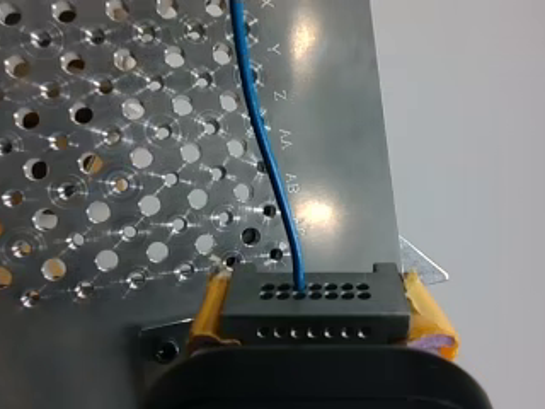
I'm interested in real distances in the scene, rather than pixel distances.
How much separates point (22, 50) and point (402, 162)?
0.588 feet

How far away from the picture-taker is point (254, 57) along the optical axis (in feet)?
0.753

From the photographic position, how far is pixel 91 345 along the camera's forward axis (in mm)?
215

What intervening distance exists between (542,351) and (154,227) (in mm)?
239

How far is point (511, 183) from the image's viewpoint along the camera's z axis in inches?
11.12

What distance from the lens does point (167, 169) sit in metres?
0.221

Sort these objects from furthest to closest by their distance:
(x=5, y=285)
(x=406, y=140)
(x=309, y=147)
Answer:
(x=406, y=140), (x=309, y=147), (x=5, y=285)

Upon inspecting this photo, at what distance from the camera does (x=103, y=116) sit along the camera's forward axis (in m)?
0.216

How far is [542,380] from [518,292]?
0.061m

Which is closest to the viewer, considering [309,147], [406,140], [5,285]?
[5,285]

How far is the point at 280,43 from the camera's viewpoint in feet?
0.762

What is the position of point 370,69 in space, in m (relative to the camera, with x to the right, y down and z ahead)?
(0.046, -0.064, 0.242)

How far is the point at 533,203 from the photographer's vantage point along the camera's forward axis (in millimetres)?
287

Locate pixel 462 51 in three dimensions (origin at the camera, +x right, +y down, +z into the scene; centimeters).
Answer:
(10.1, -8.1, 26.9)

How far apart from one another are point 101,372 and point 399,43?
208 mm

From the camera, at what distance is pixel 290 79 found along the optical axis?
0.765 ft

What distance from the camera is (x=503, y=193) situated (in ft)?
0.925

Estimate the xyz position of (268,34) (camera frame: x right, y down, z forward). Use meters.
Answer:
(-0.002, -0.075, 0.231)

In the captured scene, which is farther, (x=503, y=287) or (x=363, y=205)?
(x=503, y=287)

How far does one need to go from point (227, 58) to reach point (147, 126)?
4.5 centimetres

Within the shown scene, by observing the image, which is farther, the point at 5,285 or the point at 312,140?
the point at 312,140

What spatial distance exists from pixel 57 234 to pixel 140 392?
74mm

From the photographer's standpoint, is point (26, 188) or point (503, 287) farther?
point (503, 287)
